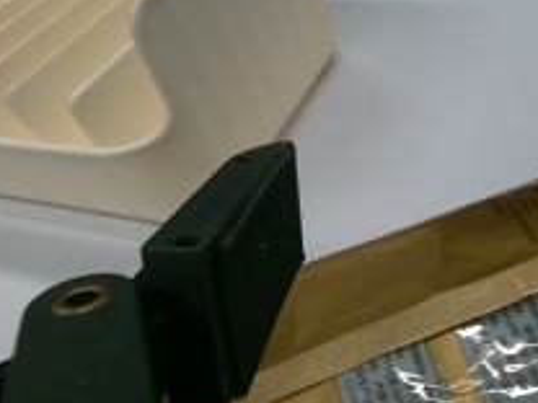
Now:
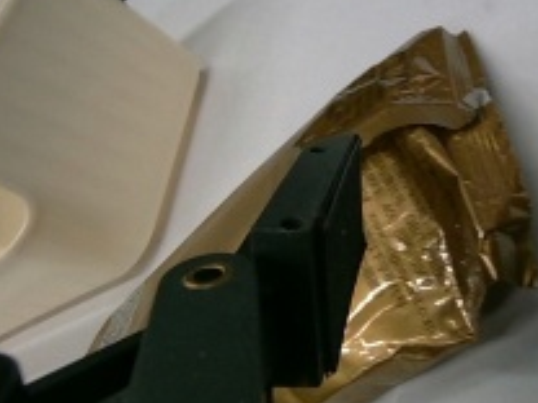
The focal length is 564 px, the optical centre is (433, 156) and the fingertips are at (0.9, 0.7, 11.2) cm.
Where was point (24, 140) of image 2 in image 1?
[196, 50]
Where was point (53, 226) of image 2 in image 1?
[169, 146]
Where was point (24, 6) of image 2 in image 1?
out of view
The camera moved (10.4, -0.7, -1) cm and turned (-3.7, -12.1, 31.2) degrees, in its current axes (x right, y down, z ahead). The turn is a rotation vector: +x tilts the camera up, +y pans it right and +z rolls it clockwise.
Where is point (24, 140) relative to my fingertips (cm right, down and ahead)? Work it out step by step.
In image 1: (196, 50)
Lens distortion: small
With the camera's turn undone = (196, 50) rotated by (3.7, 12.1, -31.2) degrees = (292, 122)
Shift in x = 292 - 24 = 268 px
Pixels from centre = 292 - 433 = -141 px
Depth = (focal length · move right - pixels from centre · move ahead) / shift = (564 · 10.4 - (-141) · (-1)) / 268 = (5865.6 - 141) / 268 = 5724.6 / 268 = 21.4 cm
Right of the camera ≈ -15.7 cm
Down from the camera ≈ -0.6 cm
Offset = (right, down, depth) - fingertips = (-15.7, -0.6, 21.4) - (0.9, 0.7, 11.2) = (-16.6, -1.3, 10.2) cm
Between the fingers? no
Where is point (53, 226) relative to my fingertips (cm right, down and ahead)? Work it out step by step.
In image 1: (169, 146)
Lens distortion: small
With the camera's turn undone = (169, 146) rotated by (3.7, 12.1, -31.2) degrees = (319, 211)
Shift in x = 319 - 53 = 266 px
Pixels from centre = 319 - 433 = -114 px
Depth = (focal length · move right - pixels from centre · move ahead) / shift = (564 · 10.4 - (-114) · (-1)) / 266 = (5865.6 - 114) / 266 = 5751.6 / 266 = 21.6 cm
Right of the camera ≈ -14.7 cm
Down from the camera ≈ 2.7 cm
Offset = (right, down, depth) - fingertips = (-14.7, 2.7, 21.6) - (0.9, 0.7, 11.2) = (-15.6, 2.0, 10.4) cm
Between the fingers? no
